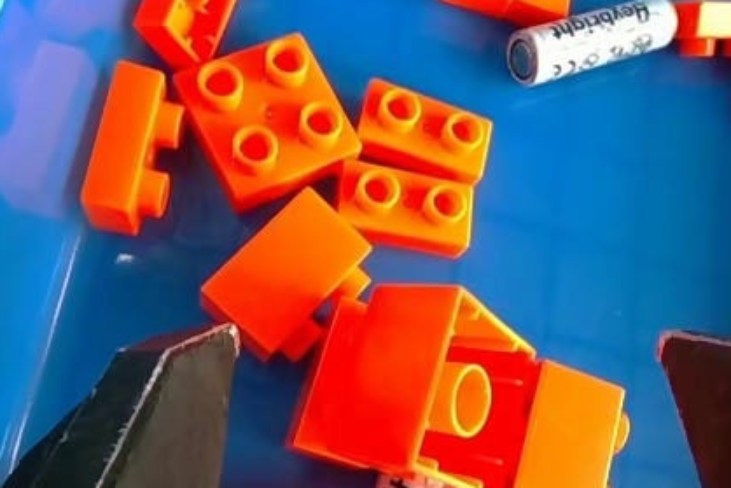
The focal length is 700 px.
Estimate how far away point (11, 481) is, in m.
0.06
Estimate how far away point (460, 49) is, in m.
0.17
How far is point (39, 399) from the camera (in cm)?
12.8
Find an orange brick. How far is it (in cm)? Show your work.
Position in the image: (273, 128)
Endpoints: (203, 146), (330, 89)
Size in the image = √((330 - 203)² + (146 - 89)²) = 139 px
Physical size ≈ 3.0 cm
Depth = focal length × physical size / size in the image = 700 × 3.0 / 139 = 15.1 cm
